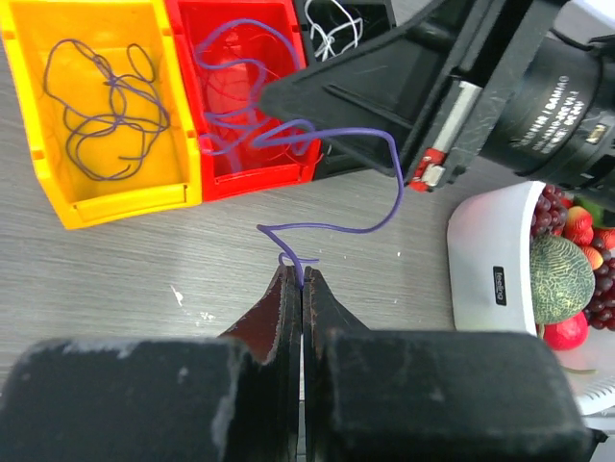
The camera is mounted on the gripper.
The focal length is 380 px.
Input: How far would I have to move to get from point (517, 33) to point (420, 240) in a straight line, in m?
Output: 0.395 metres
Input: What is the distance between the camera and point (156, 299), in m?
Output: 0.377 metres
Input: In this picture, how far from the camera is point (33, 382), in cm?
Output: 3.2 centimetres
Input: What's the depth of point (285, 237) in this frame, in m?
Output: 0.435 metres
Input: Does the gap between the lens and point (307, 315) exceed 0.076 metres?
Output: yes
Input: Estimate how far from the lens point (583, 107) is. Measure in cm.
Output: 15.1 centimetres
